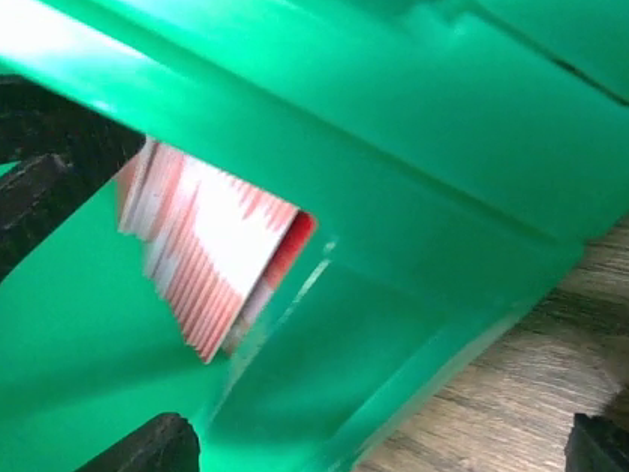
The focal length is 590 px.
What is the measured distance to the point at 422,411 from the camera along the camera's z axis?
12.2 centimetres

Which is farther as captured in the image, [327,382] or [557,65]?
[327,382]

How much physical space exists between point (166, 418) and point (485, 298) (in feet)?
0.172

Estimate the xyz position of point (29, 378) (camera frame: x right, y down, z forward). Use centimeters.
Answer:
(-6.8, 3.4, 14.6)

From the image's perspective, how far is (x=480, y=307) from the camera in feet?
0.223

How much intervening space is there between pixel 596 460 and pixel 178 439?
6.1 cm

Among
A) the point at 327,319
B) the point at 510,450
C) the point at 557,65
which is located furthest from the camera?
the point at 510,450

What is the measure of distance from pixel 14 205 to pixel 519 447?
0.098 metres

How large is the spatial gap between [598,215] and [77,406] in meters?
0.129

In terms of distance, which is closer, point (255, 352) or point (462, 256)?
point (462, 256)

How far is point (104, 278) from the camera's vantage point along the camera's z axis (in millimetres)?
173

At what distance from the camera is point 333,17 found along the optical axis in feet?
0.163

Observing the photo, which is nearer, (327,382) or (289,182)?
(289,182)

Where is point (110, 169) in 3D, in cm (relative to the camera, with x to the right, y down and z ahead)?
(-3.7, -1.2, 11.2)

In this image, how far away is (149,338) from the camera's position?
0.162 m

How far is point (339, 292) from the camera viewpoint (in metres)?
0.072

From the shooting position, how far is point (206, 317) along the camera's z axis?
0.152 metres

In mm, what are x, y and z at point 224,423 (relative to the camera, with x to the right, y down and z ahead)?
(-14, 31, 97)

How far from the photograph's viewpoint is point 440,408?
11.8 centimetres

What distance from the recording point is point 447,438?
0.384 ft

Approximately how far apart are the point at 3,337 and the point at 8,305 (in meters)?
0.010

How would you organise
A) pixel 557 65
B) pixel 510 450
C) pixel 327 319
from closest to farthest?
1. pixel 557 65
2. pixel 327 319
3. pixel 510 450

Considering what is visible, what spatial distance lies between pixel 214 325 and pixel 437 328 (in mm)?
87
